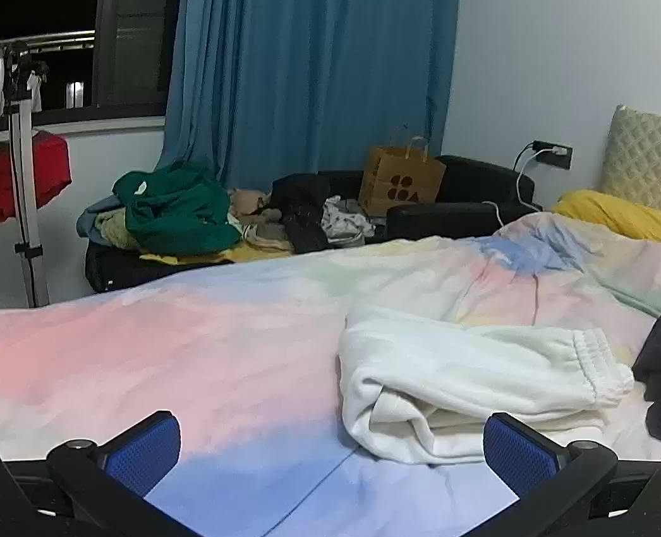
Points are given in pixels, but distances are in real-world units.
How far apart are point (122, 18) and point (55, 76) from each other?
400 mm

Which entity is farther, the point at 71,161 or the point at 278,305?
the point at 71,161

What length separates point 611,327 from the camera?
32.65 inches

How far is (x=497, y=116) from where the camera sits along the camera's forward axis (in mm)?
2180

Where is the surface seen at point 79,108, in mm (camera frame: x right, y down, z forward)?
(-1078, -709, 1769)

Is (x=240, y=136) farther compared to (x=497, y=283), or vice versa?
(x=240, y=136)

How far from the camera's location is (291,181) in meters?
1.82

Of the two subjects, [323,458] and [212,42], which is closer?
[323,458]

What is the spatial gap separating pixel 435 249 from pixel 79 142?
5.018 feet

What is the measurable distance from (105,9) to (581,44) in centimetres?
208.2

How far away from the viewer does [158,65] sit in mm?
1921

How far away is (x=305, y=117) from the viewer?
2135 millimetres

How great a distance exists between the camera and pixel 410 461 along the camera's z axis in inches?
19.06

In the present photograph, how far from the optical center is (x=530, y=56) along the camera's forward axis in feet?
6.38

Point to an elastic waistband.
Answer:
(600, 368)

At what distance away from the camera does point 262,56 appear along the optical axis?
1.93m

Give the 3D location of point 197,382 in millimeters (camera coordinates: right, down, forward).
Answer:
(-177, 149, 599)

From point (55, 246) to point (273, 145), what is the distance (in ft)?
3.52

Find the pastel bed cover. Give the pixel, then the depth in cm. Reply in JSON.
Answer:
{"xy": [76, 356], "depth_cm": 63.2}
